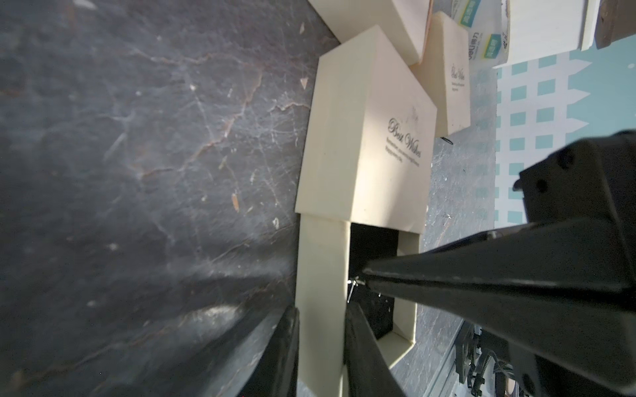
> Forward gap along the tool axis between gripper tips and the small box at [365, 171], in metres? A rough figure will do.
Roughly 0.03 m.
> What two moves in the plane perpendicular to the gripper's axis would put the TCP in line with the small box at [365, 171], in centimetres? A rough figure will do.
Right: 2 cm, then up: 5 cm.
